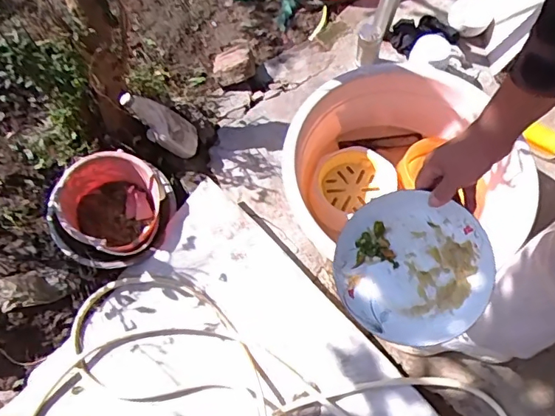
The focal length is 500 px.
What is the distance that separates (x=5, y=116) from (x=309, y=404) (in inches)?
43.35

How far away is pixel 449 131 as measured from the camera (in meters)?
1.150

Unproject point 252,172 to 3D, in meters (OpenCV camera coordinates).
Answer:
(-0.061, -0.088, 1.232)

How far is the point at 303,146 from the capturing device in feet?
3.619

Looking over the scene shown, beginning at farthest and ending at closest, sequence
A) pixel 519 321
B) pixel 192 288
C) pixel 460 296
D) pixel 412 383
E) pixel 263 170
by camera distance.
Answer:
pixel 263 170 > pixel 192 288 > pixel 412 383 > pixel 519 321 > pixel 460 296

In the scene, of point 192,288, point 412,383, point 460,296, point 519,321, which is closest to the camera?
point 460,296

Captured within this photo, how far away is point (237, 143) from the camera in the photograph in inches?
49.77

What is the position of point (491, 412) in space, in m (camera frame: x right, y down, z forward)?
(0.431, 0.412, 1.002)

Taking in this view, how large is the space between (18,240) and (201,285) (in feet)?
1.463

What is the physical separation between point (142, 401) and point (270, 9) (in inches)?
48.68

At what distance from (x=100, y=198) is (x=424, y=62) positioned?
2.856 ft

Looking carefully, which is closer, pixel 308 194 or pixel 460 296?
pixel 460 296

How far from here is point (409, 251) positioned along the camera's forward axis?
2.223ft

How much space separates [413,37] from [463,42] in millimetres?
140

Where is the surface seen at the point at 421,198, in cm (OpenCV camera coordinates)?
(19.2, -1.2, 66.6)

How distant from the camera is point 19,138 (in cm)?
133.9

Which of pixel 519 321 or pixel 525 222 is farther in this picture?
pixel 525 222

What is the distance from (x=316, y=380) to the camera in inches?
41.05

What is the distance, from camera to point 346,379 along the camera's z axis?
1027 mm

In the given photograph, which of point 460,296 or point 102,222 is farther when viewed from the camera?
point 102,222

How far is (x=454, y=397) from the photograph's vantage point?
3.312 ft

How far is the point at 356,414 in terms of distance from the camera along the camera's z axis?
3.327 ft

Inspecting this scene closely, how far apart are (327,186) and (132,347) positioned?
1.837 feet
